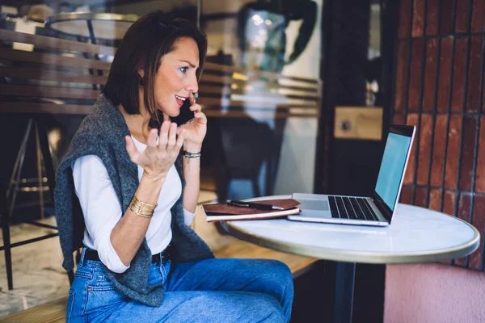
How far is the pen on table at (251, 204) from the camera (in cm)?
127.1
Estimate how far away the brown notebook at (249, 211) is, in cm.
120.7
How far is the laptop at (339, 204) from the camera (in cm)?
127.7
